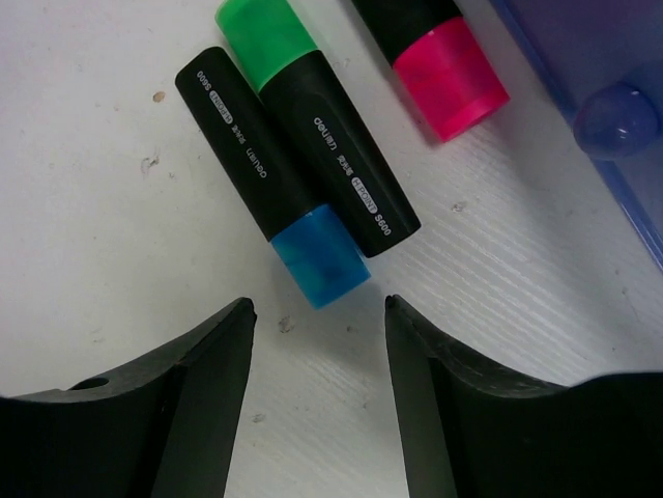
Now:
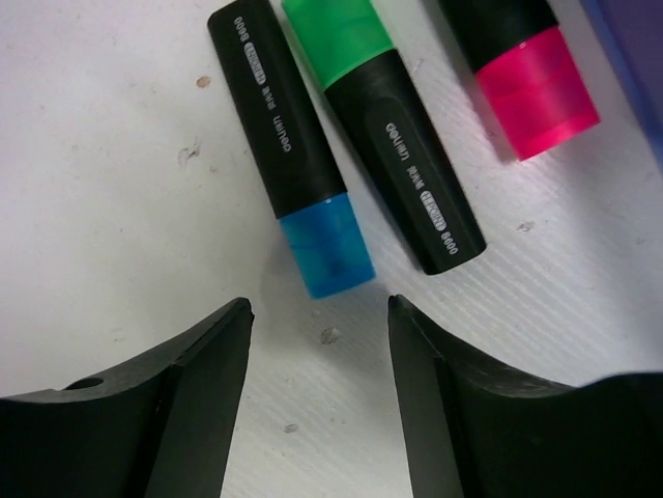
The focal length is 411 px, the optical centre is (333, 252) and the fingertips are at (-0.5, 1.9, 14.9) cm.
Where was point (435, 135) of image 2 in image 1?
[363, 126]
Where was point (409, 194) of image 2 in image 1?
[341, 181]
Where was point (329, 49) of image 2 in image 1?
[260, 55]
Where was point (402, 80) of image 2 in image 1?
[325, 76]
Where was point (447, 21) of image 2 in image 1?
[363, 21]
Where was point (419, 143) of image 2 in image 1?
[345, 134]
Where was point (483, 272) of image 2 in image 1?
[423, 252]
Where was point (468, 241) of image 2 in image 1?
[400, 222]
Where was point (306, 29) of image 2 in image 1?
[238, 41]
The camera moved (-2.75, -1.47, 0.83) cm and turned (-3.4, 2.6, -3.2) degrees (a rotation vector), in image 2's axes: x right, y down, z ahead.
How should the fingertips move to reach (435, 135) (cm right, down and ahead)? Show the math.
Same point in image 1: (363, 126)
Lens distortion: small
With the camera's turn undone = (363, 126) rotated by (3.4, -2.6, 3.2) degrees = (353, 101)
Disparity in x = 353 - 435 = -82 px
Pixels from centre = 353 - 333 = 20 px
Depth = (focal length * move right - pixels from centre * move ahead) / disparity = (411 * (-2.75) - 20 * 0.83) / (-82) = (-1130.25 - 16.6) / (-82) = -1146.85 / (-82) = 14.0 cm
Right of the camera = (x - centre x) * depth / focal length = (435 - 333) * 14.0 / 411 = 3.5 cm
Down from the camera = (y - centre y) * depth / focal length = (135 - 252) * 14.0 / 411 = -4.0 cm
Offset = (right, down, depth) - fingertips = (3.5, -4.0, 14.0) - (-0.5, 1.9, 14.9) = (4.0, -5.9, -0.9) cm
Would closing now pinch that exact spot? no
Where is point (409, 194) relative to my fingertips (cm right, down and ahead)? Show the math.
Same point in image 1: (341, 181)
Lens distortion: small
With the camera's turn undone = (341, 181) rotated by (3.4, -2.6, 3.2) degrees = (327, 156)
Disparity in x = 327 - 409 = -82 px
Pixels from centre = 327 - 333 = -6 px
Depth = (focal length * move right - pixels from centre * move ahead) / disparity = (411 * (-2.75) - (-6) * 0.83) / (-82) = (-1130.25 - (-4.98)) / (-82) = -1125.27 / (-82) = 13.7 cm
Right of the camera = (x - centre x) * depth / focal length = (409 - 333) * 13.7 / 411 = 2.5 cm
Down from the camera = (y - centre y) * depth / focal length = (194 - 252) * 13.7 / 411 = -1.9 cm
Offset = (right, down, depth) - fingertips = (2.5, -1.9, 13.7) - (-0.5, 1.9, 14.9) = (3.0, -3.8, -1.2) cm
Would closing now pinch that exact spot? no
